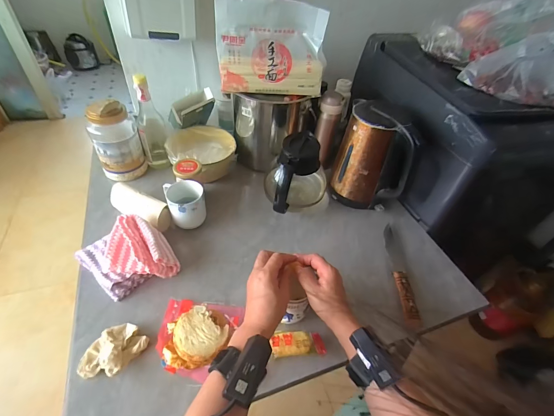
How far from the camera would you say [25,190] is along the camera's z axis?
1446mm

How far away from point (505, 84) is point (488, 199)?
438 millimetres

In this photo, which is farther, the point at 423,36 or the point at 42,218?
the point at 42,218

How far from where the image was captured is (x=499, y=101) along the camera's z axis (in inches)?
24.41

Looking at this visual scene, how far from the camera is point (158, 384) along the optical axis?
46.6cm

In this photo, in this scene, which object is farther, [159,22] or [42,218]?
[42,218]

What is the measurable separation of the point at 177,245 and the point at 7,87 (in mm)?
1935

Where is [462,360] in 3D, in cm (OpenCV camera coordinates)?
(73.1, 60.0, 116.4)

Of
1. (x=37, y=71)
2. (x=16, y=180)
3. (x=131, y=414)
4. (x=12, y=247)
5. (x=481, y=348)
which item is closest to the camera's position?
(x=131, y=414)

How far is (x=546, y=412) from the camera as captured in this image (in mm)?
902

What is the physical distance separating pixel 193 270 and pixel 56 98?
1.887 meters

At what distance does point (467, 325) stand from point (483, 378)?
0.185 metres

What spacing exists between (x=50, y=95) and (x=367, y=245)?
211.0cm

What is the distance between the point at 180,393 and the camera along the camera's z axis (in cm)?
46.3

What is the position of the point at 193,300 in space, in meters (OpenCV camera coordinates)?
(-0.160, 0.177, 0.567)

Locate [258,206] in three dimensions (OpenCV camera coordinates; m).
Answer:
(-0.048, -0.005, 0.781)

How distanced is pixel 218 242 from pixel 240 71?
386 millimetres

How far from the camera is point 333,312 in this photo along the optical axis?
43.5cm

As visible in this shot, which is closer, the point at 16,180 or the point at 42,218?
the point at 42,218

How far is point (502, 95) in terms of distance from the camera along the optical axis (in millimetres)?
609

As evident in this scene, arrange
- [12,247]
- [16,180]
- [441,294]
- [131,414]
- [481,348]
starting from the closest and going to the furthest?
[131,414] < [441,294] < [481,348] < [12,247] < [16,180]

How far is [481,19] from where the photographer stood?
0.730m

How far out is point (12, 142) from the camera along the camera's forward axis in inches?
66.08
